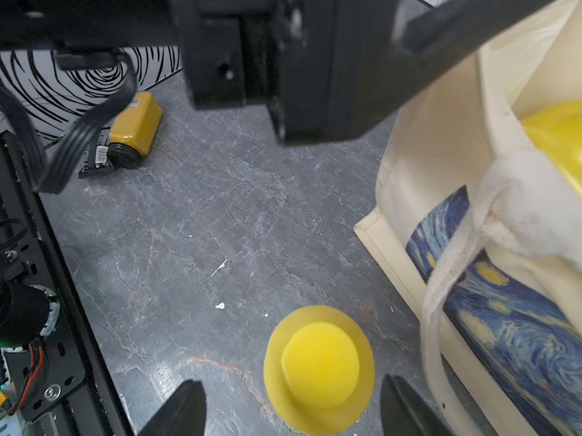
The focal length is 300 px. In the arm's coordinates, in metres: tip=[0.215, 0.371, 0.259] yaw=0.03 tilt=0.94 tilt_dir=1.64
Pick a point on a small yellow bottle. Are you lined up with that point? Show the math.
Small yellow bottle: at (320, 367)
Spot straight below the gripper: (295, 391)
Gap right in the picture ~ 0.009 m
Gap up in the picture ~ 0.007 m
Picture right, in the arm's axes = (cos(yaw), sin(yaw)) = (cos(0.03), sin(0.03)) = (1.000, 0.030)
Picture up, in the arm's axes = (-sin(yaw), cos(yaw)) = (-0.030, 1.000)
Move = gap right * picture right + gap up * picture up = 0.009 * (1.000, 0.030) + 0.007 * (-0.030, 1.000) = (0.009, 0.007) m
Target = tip + move = (0.215, 0.371) + (0.009, 0.007) = (0.224, 0.378) m
Length of the move = sqrt(0.009**2 + 0.007**2) = 0.011 m
Lined up (within 0.02 m)? 0.011 < 0.02, so yes
